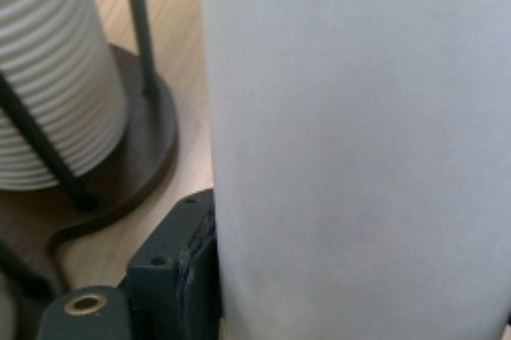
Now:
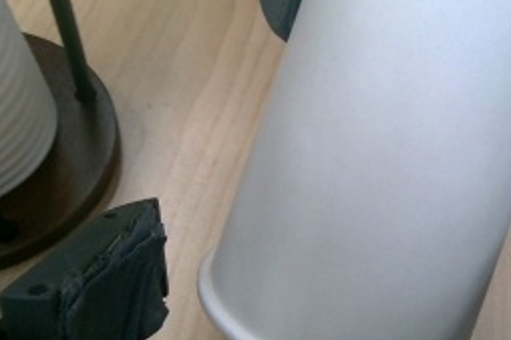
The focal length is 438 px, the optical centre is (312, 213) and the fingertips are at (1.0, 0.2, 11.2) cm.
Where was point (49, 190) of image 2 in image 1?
[120, 170]
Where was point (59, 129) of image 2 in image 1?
[129, 120]
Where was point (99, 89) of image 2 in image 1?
[162, 88]
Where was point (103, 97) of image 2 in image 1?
[165, 95]
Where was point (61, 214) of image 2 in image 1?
[129, 191]
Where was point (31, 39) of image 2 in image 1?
[113, 47]
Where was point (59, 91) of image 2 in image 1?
[130, 88]
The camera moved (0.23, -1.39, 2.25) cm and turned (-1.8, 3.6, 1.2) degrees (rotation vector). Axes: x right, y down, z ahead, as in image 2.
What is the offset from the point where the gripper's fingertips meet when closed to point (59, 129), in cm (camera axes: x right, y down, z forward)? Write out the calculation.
Match in image 1: (129, 120)
Lens distortion: small
Corrected for the turn = (129, 120) rotated by (1.8, -3.6, -1.2) degrees = (92, 107)
Parallax in x = 92 − 59 = 33 px
Pixels from centre = 92 − 312 = -220 px
Depth = (focal length × move right − pixels from centre × move ahead) ÷ parallax = (438 × 0.23 − (-220) × 2.25) ÷ 33 = (100.74 − (-495)) ÷ 33 = 595.74 ÷ 33 = 18.1 cm
Right of the camera = (x − centre x) × depth ÷ focal length = (59 − 312) × 18.1 ÷ 438 = -10.5 cm
Down from the camera = (y − centre y) × depth ÷ focal length = (129 − 213) × 18.1 ÷ 438 = -3.5 cm
From the fingertips = (right, down, depth) − fingertips = (-10.5, -3.5, 18.1) − (1.0, 0.2, 11.2) = (-11.5, -3.7, 6.9) cm
Between the fingers? no
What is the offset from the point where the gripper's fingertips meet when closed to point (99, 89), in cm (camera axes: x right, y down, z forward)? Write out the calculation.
Match in image 1: (162, 88)
Lens distortion: small
Corrected for the turn = (162, 88) rotated by (1.8, -3.6, -1.2) degrees = (126, 73)
Parallax in x = 126 − 99 = 27 px
Pixels from centre = 126 − 312 = -186 px
Depth = (focal length × move right − pixels from centre × move ahead) ÷ parallax = (438 × 0.23 − (-186) × 2.25) ÷ 27 = (100.74 − (-418.5)) ÷ 27 = 519.24 ÷ 27 = 19.2 cm
Right of the camera = (x − centre x) × depth ÷ focal length = (99 − 312) × 19.2 ÷ 438 = -9.3 cm
Down from the camera = (y − centre y) × depth ÷ focal length = (89 − 213) × 19.2 ÷ 438 = -5.4 cm
From the fingertips = (right, down, depth) − fingertips = (-9.3, -5.4, 19.2) − (1.0, 0.2, 11.2) = (-10.3, -5.6, 8.0) cm
Between the fingers? no
